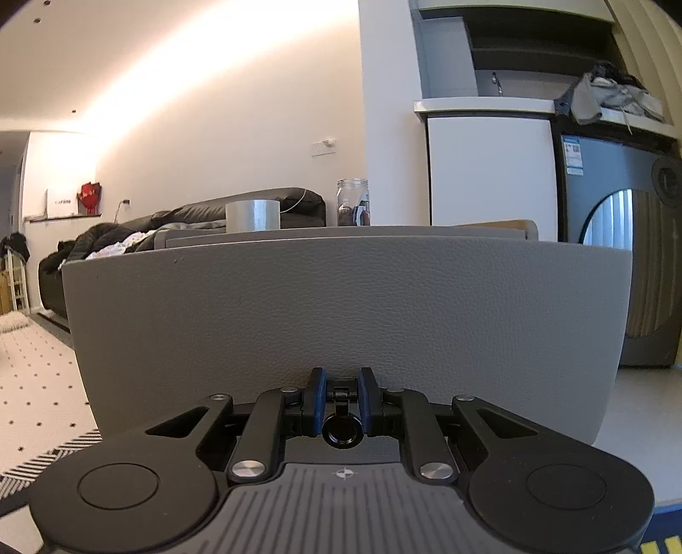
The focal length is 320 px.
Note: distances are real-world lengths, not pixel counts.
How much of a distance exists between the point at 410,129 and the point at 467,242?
120.7 cm

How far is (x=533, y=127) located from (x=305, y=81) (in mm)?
1530

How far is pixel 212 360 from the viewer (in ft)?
0.459

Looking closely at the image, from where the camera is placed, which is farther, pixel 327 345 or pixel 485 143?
pixel 485 143

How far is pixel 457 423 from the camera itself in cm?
8.2

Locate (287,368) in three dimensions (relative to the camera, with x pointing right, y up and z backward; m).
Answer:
(-0.025, -0.030, -0.139)

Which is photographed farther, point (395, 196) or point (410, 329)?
point (395, 196)

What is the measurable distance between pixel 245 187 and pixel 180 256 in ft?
7.106

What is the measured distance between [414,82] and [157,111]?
2.661 m

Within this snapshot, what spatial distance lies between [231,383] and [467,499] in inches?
4.80

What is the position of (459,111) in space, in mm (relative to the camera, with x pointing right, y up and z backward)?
(412, 676, -925)

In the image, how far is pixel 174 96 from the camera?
2.199 metres

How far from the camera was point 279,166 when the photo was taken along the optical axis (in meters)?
1.918

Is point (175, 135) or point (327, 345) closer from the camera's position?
point (327, 345)

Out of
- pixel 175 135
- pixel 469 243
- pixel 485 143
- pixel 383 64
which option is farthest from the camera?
pixel 175 135

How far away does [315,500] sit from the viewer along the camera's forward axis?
49 millimetres

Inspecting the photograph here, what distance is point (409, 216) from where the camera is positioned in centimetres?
119.3

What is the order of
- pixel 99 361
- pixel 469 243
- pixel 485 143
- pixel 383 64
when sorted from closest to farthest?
pixel 469 243 → pixel 99 361 → pixel 485 143 → pixel 383 64

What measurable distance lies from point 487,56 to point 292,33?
1.390 meters

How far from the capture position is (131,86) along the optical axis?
7.946ft

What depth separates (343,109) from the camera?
1.673 metres

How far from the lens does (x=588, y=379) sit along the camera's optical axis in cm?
13.9

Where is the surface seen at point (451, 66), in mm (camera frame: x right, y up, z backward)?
(528, 1152, -1172)
